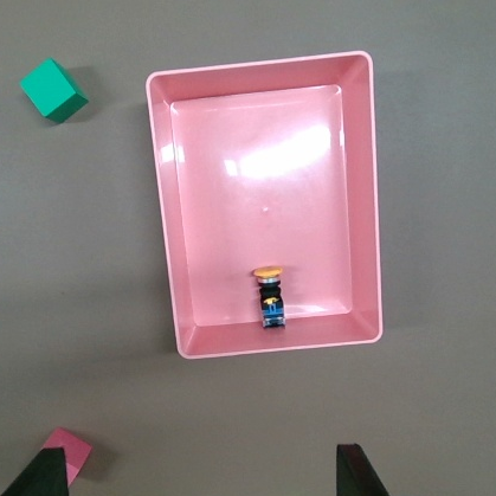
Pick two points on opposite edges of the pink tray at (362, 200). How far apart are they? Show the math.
True span ≈ 32.5 cm
Edge pixels: (257, 63), (285, 350)
Span in the image = sqrt((285 - 257)^2 + (350 - 63)^2) = 288 px
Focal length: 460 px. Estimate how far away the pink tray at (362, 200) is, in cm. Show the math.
Depth = focal length * true span / span in the image = 460 * 32.5 / 288 = 51.9 cm
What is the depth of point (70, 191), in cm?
60.5
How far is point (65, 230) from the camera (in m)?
0.61
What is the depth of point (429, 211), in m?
0.60
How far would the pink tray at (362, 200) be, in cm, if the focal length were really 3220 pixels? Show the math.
Depth = focal length * true span / span in the image = 3220 * 32.5 / 288 = 363.4 cm
